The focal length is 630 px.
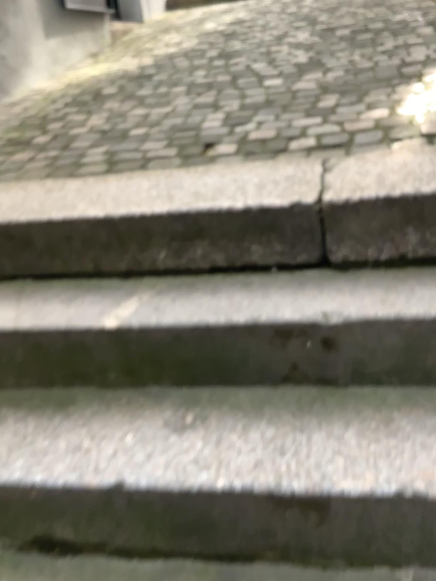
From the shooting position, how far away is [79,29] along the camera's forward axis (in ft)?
13.7

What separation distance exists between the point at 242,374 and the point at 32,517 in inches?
19.4

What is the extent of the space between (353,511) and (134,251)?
82cm

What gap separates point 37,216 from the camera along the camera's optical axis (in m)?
1.66

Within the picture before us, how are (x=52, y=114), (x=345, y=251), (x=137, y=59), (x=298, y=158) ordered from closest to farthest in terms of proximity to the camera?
(x=345, y=251), (x=298, y=158), (x=52, y=114), (x=137, y=59)

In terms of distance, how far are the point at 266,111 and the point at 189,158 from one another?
529 mm

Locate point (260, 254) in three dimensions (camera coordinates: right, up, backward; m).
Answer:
(0.10, 0.08, -1.49)

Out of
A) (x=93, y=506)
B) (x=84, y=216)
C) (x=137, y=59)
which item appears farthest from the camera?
(x=137, y=59)

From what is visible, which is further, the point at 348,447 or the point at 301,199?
the point at 301,199

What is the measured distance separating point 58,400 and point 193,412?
32 cm

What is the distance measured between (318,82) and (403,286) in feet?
5.26

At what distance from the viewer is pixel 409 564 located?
1.10 m

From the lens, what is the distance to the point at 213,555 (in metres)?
1.18

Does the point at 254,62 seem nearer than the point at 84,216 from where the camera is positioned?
No

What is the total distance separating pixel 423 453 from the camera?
112 centimetres

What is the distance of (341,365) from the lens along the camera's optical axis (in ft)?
4.23

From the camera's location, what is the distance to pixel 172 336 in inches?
54.0

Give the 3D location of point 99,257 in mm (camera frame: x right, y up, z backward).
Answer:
(-302, 84, -1612)

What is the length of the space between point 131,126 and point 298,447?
1650 mm

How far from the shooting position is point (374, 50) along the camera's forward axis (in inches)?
122

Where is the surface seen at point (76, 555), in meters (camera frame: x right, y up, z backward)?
(-0.27, -0.51, -1.25)

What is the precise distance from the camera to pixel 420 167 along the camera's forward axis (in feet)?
5.21
